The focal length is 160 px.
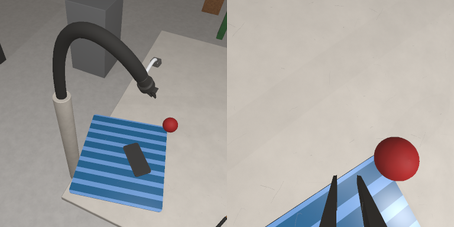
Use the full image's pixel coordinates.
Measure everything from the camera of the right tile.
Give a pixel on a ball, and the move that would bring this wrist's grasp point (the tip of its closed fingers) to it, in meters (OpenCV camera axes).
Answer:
[396, 159], offset (0.072, 0.010, 0.091)

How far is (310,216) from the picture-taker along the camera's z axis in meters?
0.242

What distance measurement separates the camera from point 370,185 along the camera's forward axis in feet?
0.890

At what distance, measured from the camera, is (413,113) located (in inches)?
12.49

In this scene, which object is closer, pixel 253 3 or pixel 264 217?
pixel 264 217

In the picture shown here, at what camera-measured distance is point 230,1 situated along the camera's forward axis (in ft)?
0.887

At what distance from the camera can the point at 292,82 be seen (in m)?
0.272

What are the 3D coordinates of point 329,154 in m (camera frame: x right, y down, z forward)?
(-0.019, 0.068, 0.266)

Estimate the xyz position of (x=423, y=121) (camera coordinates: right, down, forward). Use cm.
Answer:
(16.3, 1.6, 31.9)

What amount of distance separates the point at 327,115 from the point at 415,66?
0.212 meters

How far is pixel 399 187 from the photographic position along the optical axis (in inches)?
11.23

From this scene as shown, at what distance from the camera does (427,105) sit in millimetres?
328

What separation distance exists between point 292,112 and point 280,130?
0.118 ft

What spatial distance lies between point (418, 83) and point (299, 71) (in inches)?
9.33

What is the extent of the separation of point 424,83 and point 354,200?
264mm

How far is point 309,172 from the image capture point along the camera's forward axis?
25.5 cm

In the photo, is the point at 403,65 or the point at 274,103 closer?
the point at 274,103
